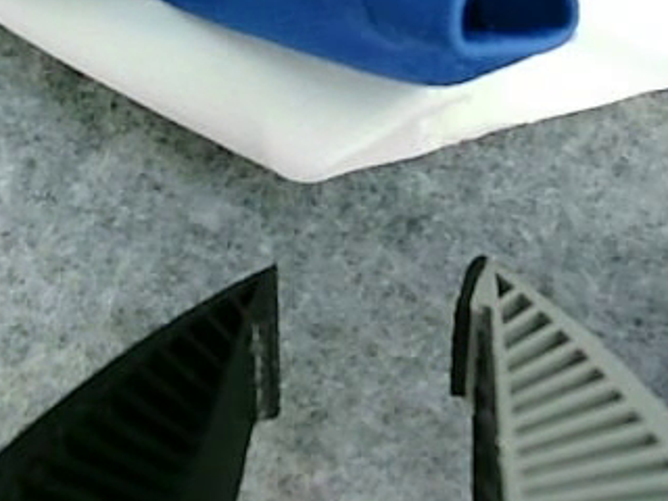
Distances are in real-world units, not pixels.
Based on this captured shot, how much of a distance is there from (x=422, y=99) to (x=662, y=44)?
0.110ft

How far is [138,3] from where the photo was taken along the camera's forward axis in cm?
10.9

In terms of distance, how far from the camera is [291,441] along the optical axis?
5.81 inches

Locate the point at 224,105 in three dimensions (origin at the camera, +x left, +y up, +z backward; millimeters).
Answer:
(13, 18, -114)

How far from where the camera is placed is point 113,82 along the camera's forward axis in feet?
0.377

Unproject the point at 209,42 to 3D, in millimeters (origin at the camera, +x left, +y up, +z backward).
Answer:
(15, 25, -111)

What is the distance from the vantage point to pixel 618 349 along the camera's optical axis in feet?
0.474

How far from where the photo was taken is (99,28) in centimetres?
11.0

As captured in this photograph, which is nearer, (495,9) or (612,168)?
(495,9)

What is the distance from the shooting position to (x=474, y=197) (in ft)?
0.441

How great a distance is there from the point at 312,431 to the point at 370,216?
35 millimetres

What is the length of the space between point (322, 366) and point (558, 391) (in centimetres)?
5.0

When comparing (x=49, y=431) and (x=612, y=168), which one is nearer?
(x=49, y=431)

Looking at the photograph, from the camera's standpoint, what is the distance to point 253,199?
0.133 metres

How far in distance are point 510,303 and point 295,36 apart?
0.039 metres

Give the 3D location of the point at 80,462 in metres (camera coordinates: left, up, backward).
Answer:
(0.024, -0.020, -0.093)

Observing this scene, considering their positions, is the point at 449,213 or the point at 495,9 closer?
the point at 495,9

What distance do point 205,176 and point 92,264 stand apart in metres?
0.021

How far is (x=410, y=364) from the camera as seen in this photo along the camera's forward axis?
5.66 inches

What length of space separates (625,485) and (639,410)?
1.0cm

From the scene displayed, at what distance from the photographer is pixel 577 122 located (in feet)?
0.430
